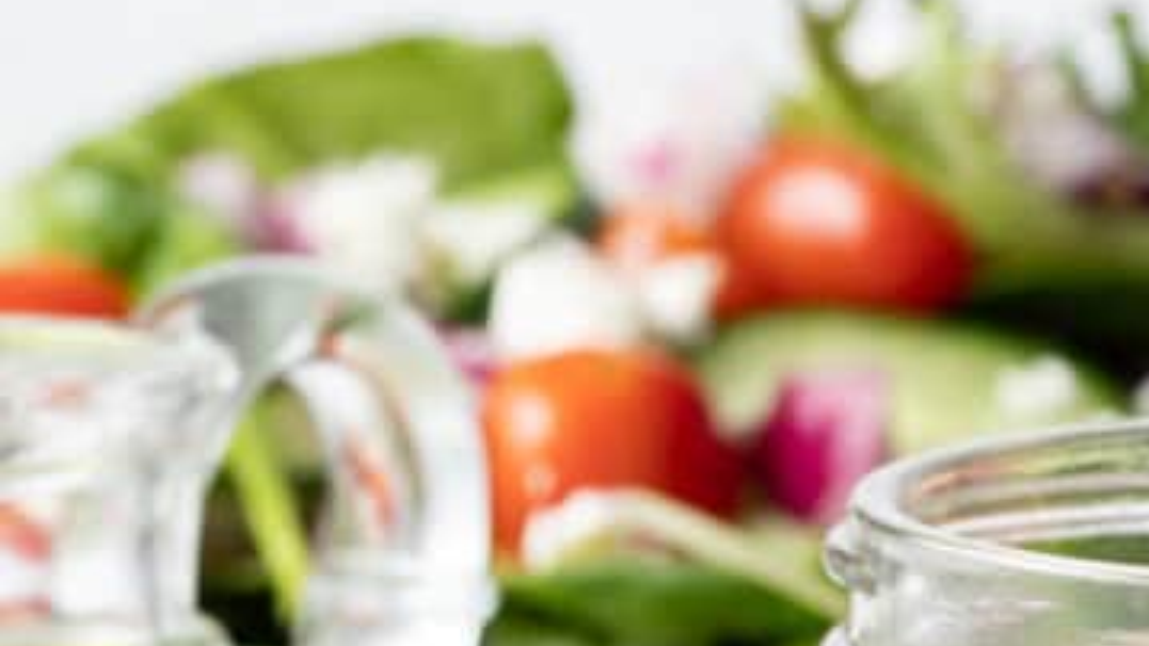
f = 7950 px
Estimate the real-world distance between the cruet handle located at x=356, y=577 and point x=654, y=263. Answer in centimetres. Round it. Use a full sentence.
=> The cruet handle located at x=356, y=577 and point x=654, y=263 are 17cm apart.
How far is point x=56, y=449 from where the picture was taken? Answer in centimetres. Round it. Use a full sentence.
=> In camera coordinates, point x=56, y=449 has a depth of 51cm.
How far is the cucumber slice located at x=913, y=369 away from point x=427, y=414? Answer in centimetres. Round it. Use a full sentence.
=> As the crow flies, the cucumber slice located at x=913, y=369 to point x=427, y=414 is 15cm.
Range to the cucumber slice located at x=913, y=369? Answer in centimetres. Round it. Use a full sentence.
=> The distance between the camera and the cucumber slice located at x=913, y=369 comes out to 70cm.
